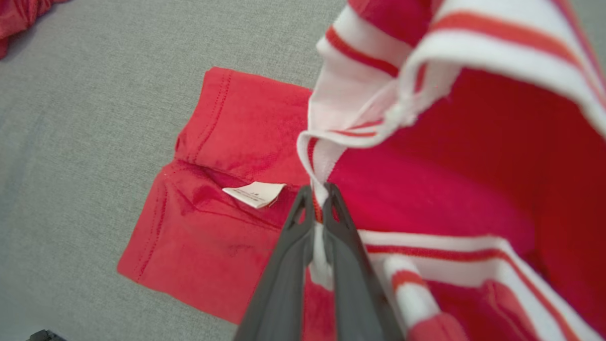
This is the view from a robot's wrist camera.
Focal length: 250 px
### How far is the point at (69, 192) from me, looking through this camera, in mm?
206 millimeters

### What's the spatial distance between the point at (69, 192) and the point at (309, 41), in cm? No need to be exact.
24 centimeters

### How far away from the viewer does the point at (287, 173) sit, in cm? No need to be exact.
17 centimeters

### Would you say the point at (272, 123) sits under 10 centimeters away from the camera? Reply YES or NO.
NO

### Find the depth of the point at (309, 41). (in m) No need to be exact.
0.22 meters

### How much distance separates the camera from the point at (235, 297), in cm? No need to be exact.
16 centimeters

